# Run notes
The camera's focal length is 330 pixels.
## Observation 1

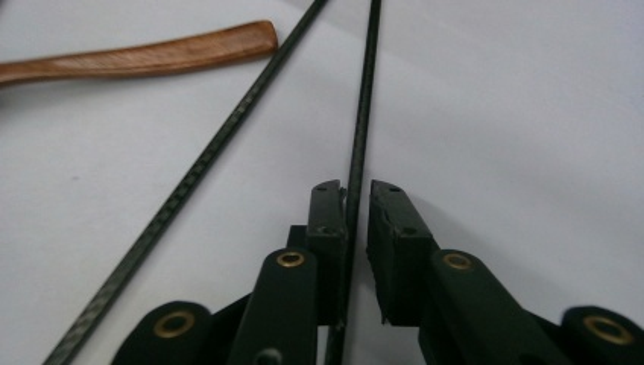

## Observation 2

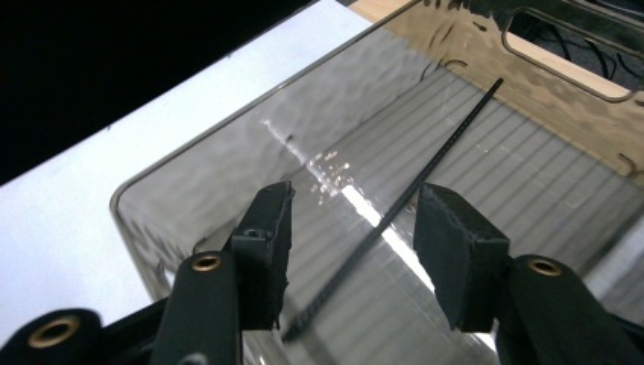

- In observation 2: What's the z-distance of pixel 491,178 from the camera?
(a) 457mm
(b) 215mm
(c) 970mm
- b
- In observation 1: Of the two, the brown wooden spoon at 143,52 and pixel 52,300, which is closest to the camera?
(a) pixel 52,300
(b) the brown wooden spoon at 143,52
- a
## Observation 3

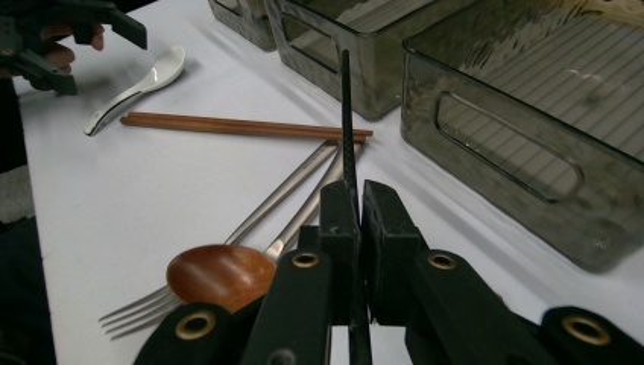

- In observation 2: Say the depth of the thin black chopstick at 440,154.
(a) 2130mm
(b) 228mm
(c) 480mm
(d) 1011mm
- b
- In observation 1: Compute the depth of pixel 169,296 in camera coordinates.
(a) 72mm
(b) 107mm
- b
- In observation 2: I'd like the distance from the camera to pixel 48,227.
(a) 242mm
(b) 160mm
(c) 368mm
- a
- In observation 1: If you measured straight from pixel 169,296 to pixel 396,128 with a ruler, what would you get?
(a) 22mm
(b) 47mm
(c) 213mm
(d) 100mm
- d
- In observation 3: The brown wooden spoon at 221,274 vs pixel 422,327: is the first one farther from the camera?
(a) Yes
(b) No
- a
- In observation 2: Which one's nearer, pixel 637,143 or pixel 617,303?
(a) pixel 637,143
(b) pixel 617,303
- b
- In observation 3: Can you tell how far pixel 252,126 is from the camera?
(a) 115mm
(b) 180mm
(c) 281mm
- c
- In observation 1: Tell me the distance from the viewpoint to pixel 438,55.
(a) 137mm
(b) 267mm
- a
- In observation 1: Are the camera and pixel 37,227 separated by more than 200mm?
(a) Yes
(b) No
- b
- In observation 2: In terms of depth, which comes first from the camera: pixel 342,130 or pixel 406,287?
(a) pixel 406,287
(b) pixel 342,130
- a
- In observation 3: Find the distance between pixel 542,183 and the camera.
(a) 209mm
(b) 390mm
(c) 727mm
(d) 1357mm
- a
